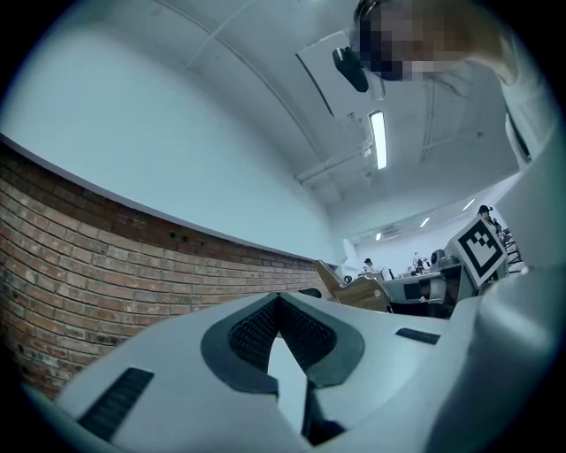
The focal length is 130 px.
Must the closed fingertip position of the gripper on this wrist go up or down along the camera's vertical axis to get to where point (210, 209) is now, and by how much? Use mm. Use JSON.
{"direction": "up", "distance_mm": 165}

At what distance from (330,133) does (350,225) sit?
7.526ft

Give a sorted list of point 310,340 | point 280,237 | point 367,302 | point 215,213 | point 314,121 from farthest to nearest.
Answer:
point 314,121
point 280,237
point 215,213
point 367,302
point 310,340

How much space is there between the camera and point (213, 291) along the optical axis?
0.766m

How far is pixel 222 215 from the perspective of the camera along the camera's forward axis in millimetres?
849

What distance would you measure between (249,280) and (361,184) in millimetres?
3663

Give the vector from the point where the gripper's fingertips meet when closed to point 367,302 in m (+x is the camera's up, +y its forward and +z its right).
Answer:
(-0.050, 0.040, 0.107)

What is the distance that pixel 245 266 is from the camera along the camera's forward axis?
3.466 ft

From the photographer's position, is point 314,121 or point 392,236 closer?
point 314,121

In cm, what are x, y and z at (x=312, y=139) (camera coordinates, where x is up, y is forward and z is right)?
(152.6, 205.1, 50.9)

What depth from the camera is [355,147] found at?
1785 millimetres

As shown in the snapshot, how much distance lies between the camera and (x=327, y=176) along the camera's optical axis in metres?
2.740

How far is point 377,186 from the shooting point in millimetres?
3084

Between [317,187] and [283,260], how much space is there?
7.140 ft

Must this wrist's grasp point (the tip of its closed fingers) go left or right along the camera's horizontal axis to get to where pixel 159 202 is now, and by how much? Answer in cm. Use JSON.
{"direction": "left", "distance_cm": 63.2}

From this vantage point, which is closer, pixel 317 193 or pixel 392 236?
pixel 317 193

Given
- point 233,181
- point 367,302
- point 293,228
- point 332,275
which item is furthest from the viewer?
point 293,228

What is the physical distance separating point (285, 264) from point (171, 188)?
1314mm

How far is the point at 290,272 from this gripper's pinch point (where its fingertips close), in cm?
155.3

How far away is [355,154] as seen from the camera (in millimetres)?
1871

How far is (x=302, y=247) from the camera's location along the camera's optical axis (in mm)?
1717

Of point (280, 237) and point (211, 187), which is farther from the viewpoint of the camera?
point (280, 237)

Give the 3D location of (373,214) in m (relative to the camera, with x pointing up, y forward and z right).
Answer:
(0.316, 3.036, 2.314)

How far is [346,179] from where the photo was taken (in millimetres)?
3089

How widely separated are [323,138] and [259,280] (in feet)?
8.138

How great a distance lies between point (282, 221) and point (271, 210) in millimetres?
197

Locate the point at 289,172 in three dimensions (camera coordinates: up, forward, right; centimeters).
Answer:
(92.6, 215.4, 10.6)
